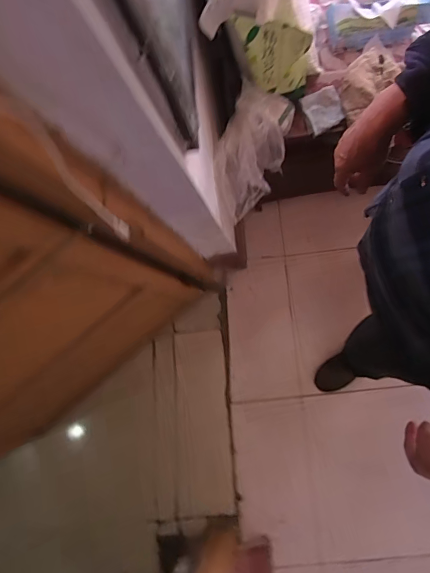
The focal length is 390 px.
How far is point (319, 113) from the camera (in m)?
0.963
